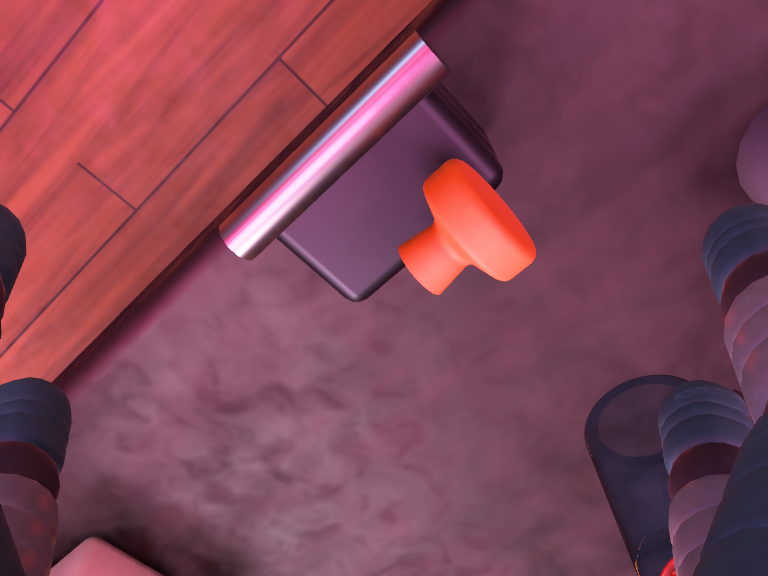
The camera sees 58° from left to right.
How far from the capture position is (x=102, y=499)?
1.443 feet

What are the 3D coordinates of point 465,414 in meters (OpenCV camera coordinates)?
(0.049, 0.075, 0.411)

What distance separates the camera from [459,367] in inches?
15.51

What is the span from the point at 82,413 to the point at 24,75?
0.885 meters

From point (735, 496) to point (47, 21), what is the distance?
3.950 feet

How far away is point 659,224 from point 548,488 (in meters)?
0.187

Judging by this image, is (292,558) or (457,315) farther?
(292,558)

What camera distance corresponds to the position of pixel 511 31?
305 mm

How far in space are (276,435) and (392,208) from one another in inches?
7.65

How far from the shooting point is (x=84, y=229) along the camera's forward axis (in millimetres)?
1217

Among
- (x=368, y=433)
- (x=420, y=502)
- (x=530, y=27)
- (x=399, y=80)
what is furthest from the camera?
(x=420, y=502)

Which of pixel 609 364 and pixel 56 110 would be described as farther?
pixel 56 110

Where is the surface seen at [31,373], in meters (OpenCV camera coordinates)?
(-0.699, 0.170, 1.366)

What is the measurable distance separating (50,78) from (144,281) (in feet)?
1.236

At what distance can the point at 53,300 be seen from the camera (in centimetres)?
128.6

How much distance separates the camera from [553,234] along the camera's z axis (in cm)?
35.4

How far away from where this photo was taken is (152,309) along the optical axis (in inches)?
14.73

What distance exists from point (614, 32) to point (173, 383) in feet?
0.965

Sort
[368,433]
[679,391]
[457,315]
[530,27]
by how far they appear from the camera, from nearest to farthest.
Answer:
[679,391] < [530,27] < [457,315] < [368,433]

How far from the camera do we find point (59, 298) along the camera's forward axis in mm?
1284

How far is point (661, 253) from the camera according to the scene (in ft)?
1.182

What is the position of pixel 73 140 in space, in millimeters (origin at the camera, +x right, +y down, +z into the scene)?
(-514, -244, 1138)
